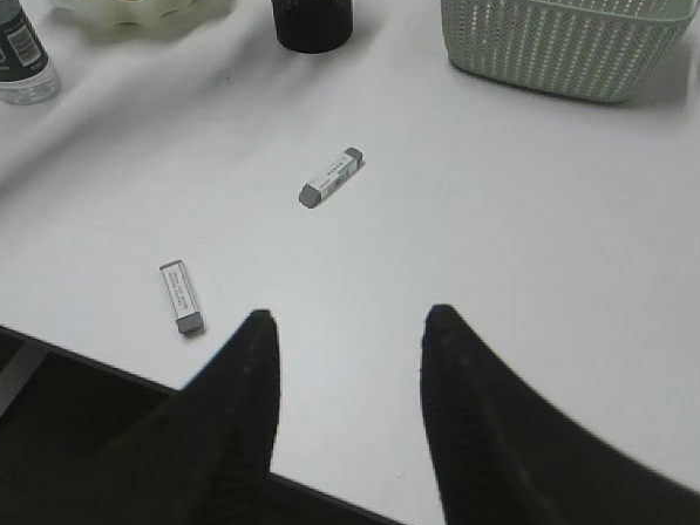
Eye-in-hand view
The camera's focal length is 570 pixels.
> Length of the straight line joining the surface at (21,322) and the surface at (588,93) in inches?
They're about 18.4 inches apart.
> Length of the straight line joining the surface at (209,14) and the surface at (466,189) in inches?
They're about 13.2 inches apart.
> Length of the straight line joining the surface at (622,466) and the surface at (596,189) in inches?
They're about 16.1 inches apart.
> What's the range from the camera to the surface at (596,189) in inches?
Somewhere near 17.2 inches.
> Camera-to-surface at (588,93) range in inches?
Roughly 19.1 inches.
> how far away is the surface at (466,189) from the camera in this shot
In inches, please.
Depth: 17.3 inches.
